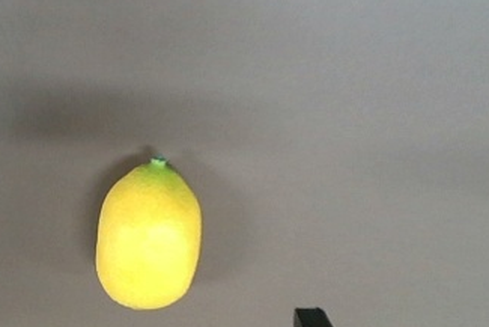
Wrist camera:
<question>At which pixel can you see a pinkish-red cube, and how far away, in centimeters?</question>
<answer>I don't see the pinkish-red cube anywhere in the frame.</answer>
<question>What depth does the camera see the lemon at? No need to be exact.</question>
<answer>Roughly 31 centimeters from the viewpoint.</answer>
